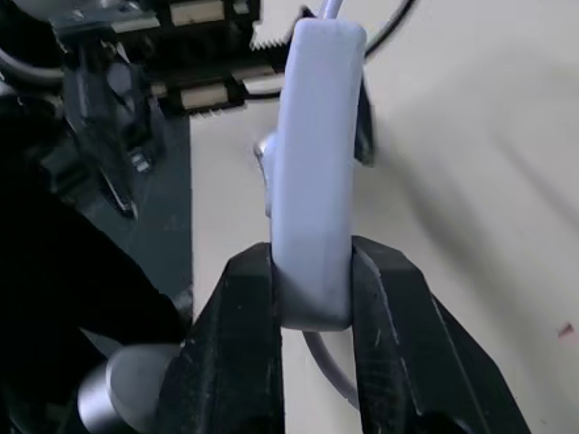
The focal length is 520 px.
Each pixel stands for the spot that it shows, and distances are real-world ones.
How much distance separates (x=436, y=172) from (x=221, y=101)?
11.7cm

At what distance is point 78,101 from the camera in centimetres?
18.5

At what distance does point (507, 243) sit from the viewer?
0.224 metres

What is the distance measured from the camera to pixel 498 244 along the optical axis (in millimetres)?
226

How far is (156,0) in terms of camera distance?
0.177 m

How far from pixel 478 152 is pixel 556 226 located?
56 millimetres

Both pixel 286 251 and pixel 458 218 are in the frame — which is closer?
pixel 286 251

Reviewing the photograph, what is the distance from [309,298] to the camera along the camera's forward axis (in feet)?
0.280

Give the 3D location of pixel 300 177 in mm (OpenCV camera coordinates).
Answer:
(2, -7, 90)

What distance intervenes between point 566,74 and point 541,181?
6.4cm

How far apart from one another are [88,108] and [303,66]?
115 mm

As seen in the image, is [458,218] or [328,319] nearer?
[328,319]

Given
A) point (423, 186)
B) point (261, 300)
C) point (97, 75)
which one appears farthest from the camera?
point (423, 186)

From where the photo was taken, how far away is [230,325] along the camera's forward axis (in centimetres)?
6.8

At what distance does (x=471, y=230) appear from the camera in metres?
0.237

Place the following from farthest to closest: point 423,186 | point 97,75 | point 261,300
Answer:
point 423,186 → point 97,75 → point 261,300

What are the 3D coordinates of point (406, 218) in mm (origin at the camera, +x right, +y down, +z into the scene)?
(57, 1, 258)

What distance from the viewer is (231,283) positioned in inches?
2.94

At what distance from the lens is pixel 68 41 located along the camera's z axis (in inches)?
6.94

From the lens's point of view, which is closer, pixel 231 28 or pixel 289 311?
pixel 289 311

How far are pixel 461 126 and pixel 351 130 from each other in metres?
0.197

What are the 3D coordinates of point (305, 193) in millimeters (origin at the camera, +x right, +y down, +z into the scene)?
(3, -4, 89)

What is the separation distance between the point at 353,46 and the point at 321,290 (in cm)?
4.7
